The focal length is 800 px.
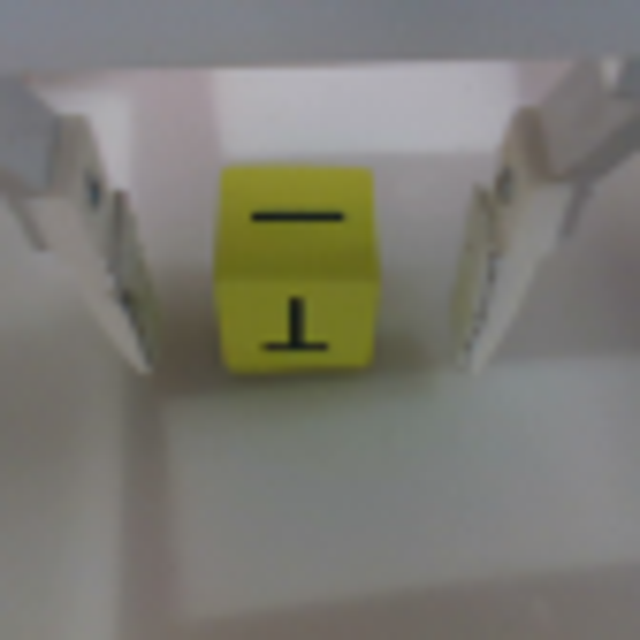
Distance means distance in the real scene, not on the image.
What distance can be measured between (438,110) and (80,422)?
0.431 feet

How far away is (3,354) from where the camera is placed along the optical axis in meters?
0.176

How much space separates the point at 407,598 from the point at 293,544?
2.4 centimetres

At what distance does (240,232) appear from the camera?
157 millimetres

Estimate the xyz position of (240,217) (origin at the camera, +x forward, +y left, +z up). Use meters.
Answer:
(0.159, 0.017, 0.021)

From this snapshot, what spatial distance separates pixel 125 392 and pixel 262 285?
0.043m

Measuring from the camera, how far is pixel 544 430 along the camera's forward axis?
0.173 metres

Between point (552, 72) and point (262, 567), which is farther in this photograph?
point (552, 72)

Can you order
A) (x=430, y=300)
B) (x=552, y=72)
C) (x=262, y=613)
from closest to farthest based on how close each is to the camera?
1. (x=262, y=613)
2. (x=430, y=300)
3. (x=552, y=72)

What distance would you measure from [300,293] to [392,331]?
0.124 feet

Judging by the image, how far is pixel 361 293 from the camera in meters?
0.155

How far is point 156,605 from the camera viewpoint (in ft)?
0.483

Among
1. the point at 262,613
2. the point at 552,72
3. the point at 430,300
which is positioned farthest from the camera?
the point at 552,72

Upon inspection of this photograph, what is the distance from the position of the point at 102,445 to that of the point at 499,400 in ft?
0.279

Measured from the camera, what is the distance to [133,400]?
0.564 feet

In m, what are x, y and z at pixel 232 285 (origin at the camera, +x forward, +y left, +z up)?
(0.152, 0.018, 0.007)

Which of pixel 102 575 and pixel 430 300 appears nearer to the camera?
pixel 102 575

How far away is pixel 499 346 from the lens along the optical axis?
0.185 m

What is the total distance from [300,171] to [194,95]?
74 mm

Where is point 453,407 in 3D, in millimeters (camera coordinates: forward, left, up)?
(175, -27, -19)

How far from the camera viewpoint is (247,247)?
0.155 m

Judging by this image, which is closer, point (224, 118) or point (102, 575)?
point (102, 575)

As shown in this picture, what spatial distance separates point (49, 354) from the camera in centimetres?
17.7
